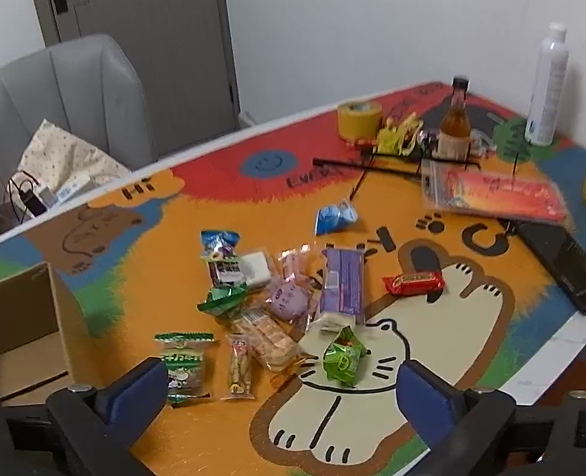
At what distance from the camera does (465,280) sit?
524mm

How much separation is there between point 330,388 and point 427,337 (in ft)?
0.400

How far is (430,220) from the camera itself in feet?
2.025

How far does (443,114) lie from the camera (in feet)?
2.894

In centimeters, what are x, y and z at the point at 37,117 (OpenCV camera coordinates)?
(-71.7, -34.8, 110.5)

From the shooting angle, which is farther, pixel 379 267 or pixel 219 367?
pixel 379 267

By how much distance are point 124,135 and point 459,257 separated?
0.980m

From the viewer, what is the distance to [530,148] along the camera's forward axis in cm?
76.6

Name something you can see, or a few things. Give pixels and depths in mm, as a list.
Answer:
- small green wrapped snack (344,357): 417 mm

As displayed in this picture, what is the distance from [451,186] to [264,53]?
4.966 ft

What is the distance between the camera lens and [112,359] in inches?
18.30

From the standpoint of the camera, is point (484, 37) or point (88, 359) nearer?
point (88, 359)

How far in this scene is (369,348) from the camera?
462 millimetres

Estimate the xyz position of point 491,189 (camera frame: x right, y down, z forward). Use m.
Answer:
(0.296, -0.074, 0.630)

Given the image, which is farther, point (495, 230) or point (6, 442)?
point (495, 230)

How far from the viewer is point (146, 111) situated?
116.0 centimetres

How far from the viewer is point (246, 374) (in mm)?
425

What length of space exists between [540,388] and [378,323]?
0.193 meters
